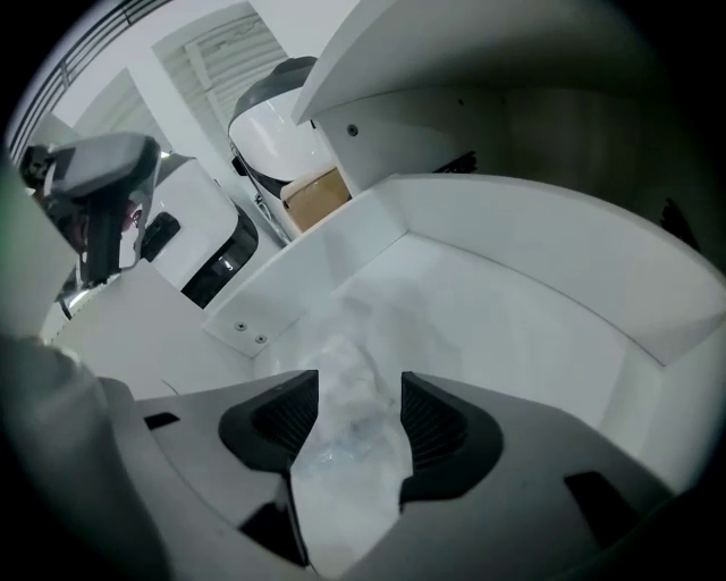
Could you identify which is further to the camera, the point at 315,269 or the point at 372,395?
the point at 315,269

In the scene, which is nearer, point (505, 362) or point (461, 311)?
point (505, 362)

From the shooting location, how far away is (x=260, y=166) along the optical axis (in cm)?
47.1

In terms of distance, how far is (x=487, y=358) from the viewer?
98 millimetres

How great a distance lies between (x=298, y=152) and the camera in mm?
423

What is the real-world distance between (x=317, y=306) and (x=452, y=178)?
0.656 feet

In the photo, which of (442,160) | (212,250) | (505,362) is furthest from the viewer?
(212,250)

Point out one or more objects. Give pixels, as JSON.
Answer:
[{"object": "drawer", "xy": [533, 284]}, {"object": "wad", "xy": [356, 410]}]

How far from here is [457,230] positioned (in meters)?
0.153

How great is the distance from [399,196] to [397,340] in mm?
163

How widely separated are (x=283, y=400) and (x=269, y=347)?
16.8 centimetres

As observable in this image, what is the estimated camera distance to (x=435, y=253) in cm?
18.1

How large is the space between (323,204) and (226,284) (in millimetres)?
440

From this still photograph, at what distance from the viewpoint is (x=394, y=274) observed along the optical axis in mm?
191

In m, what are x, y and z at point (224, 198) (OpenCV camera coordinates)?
(-0.474, -0.310, 0.451)

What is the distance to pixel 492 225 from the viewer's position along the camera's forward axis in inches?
4.52

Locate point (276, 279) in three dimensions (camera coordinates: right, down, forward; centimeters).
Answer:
(-9.8, -1.0, 18.2)

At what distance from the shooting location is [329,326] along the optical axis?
7.32 inches
